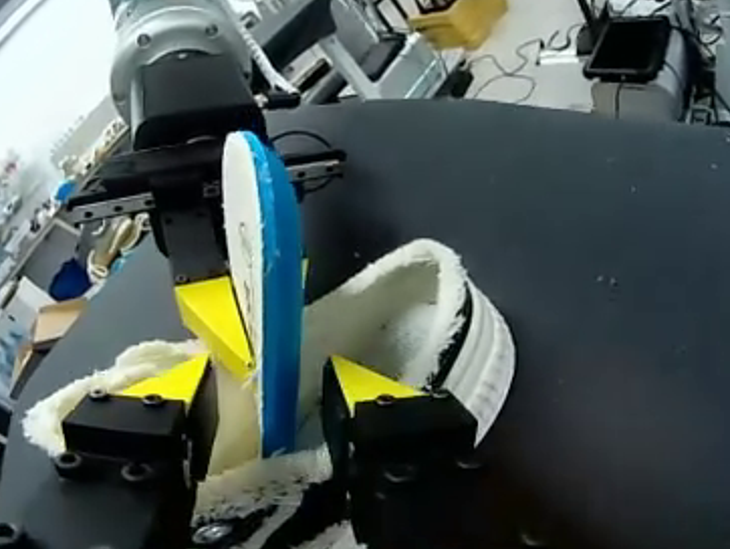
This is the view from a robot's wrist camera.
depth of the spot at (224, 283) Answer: About 5.6 inches.
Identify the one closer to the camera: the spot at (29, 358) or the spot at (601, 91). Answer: The spot at (601, 91).
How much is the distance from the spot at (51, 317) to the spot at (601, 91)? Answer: About 70.6 inches.
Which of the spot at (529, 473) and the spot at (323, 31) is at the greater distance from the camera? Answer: The spot at (323, 31).
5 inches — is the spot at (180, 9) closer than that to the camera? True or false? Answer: False.
